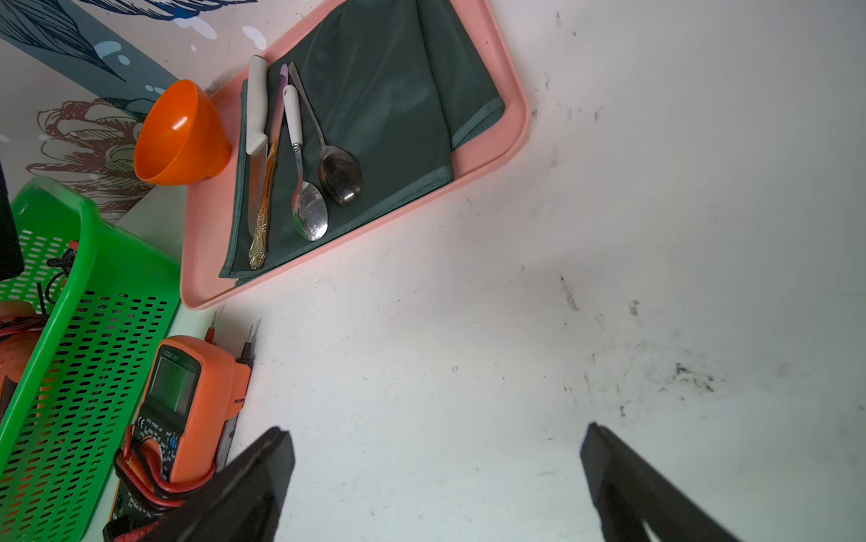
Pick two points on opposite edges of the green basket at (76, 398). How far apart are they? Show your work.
Actual span ≈ 31.2 cm
Edge pixels: (89, 200), (89, 520)
Span in pixels = 520 − 200 = 320 px
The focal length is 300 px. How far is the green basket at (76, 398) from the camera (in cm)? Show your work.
Depth = focal length × actual span / span in pixels = 300 × 31.2 / 320 = 29.2 cm
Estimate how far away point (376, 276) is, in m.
0.241
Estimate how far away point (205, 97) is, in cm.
32.1
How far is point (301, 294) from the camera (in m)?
0.271
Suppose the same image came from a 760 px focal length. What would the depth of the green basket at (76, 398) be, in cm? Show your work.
Depth = focal length × actual span / span in pixels = 760 × 31.2 / 320 = 74.1 cm
